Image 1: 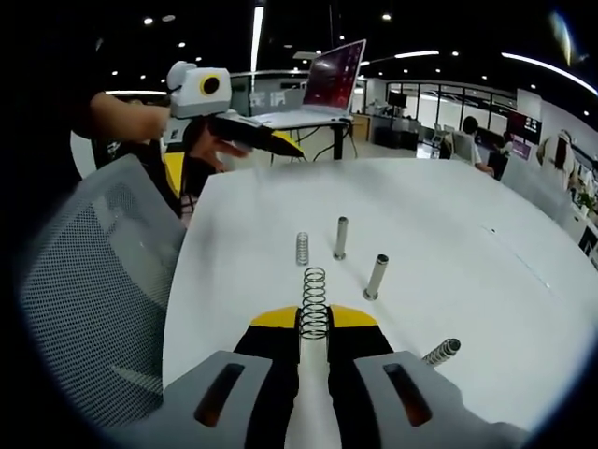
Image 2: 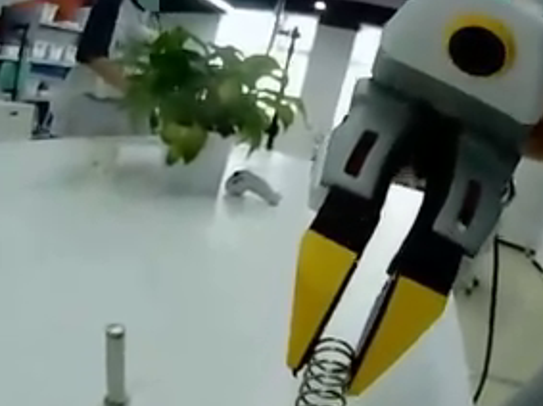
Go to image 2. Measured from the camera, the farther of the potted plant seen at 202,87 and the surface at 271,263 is the potted plant seen at 202,87.
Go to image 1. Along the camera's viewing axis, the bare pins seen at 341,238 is 9.4 inches out.
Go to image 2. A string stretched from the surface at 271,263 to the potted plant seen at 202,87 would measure 16.1 inches.
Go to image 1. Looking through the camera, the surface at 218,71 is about 6.8 inches away.
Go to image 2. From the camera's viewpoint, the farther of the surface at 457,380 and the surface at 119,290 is the surface at 119,290.
